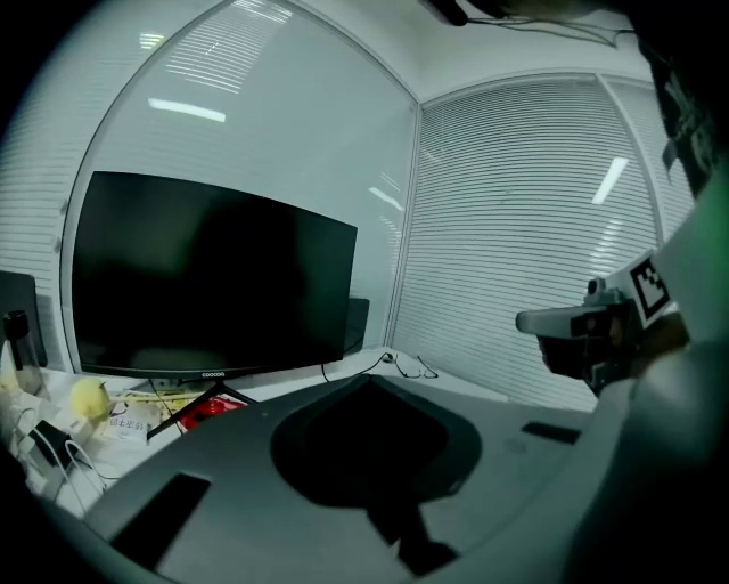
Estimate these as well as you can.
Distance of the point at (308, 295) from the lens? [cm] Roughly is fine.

38 cm

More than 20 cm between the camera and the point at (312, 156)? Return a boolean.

true

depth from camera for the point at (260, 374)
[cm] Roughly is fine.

45 cm

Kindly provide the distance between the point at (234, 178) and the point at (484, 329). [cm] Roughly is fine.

102 cm

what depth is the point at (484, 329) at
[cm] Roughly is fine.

62 cm

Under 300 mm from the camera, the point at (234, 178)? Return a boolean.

false

